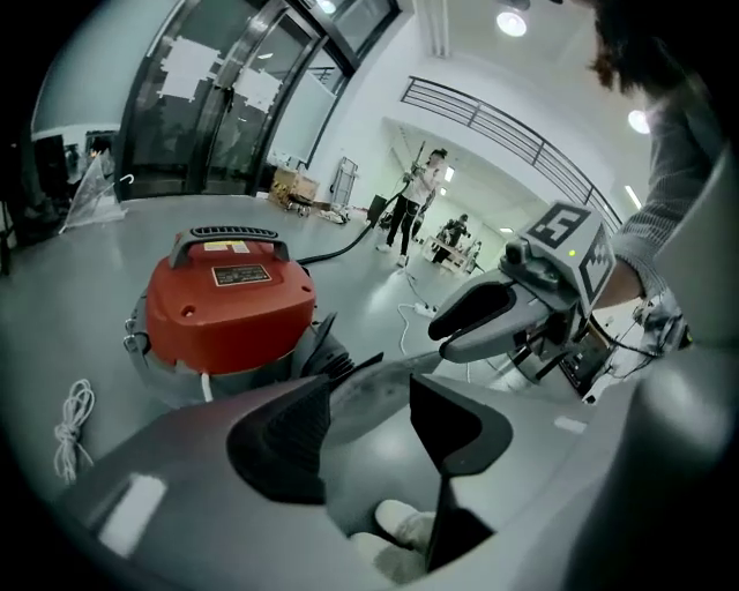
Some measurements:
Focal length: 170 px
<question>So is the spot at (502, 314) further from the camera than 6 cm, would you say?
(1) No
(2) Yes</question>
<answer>(2)</answer>
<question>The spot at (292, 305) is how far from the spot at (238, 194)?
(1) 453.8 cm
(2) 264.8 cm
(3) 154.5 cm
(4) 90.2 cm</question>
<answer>(2)</answer>
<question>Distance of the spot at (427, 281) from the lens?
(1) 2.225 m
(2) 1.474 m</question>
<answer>(1)</answer>
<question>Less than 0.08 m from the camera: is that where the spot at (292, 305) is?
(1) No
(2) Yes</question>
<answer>(1)</answer>
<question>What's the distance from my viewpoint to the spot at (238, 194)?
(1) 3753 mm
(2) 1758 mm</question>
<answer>(2)</answer>
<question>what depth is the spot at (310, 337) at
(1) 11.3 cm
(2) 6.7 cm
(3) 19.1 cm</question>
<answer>(3)</answer>
